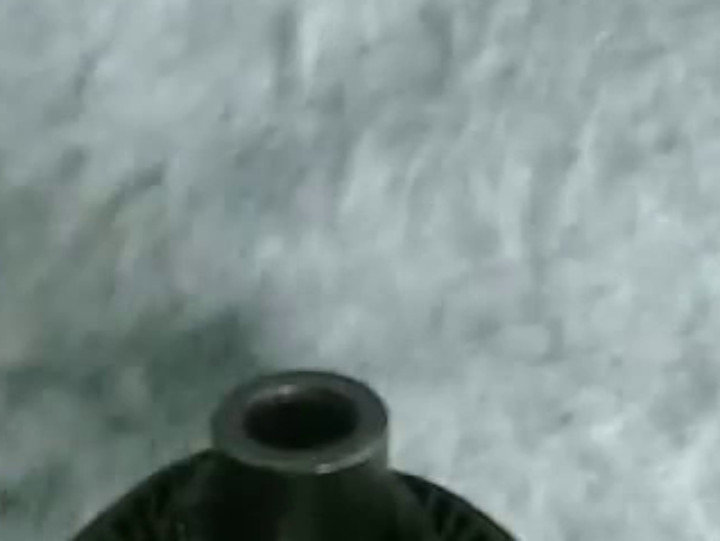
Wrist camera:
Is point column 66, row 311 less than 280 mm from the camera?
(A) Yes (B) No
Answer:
(A) Yes
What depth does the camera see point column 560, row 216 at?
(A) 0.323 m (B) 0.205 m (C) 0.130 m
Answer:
(C) 0.130 m
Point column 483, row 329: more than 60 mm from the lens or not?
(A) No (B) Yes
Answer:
(B) Yes
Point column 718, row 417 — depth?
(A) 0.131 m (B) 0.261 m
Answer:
(A) 0.131 m
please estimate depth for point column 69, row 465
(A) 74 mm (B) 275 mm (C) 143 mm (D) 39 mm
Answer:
(C) 143 mm
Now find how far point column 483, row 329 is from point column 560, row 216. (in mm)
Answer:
18 mm.
